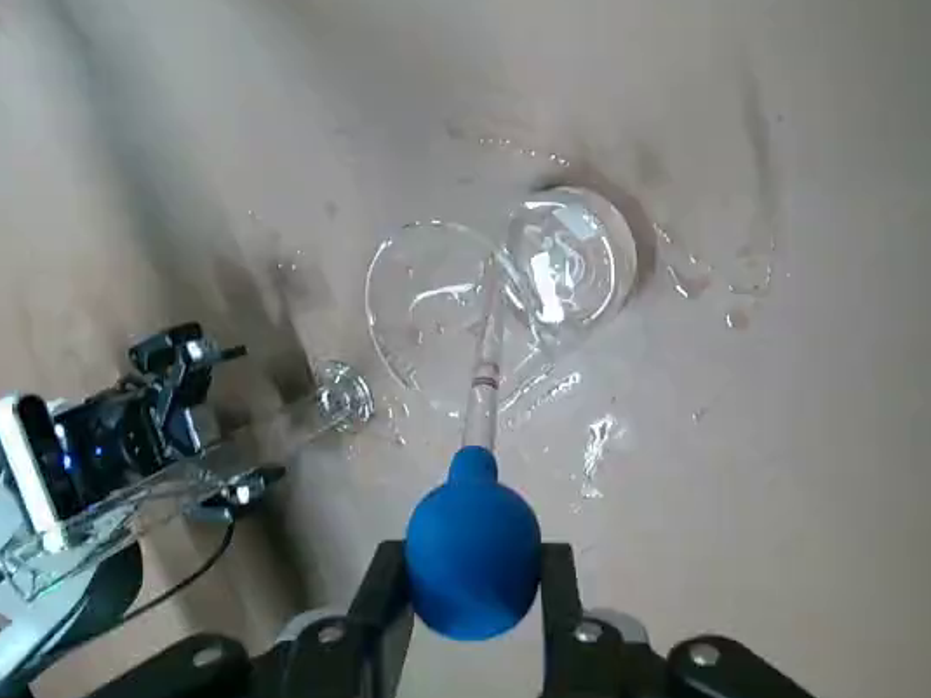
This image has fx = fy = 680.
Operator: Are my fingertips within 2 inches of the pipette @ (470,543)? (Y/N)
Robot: Y
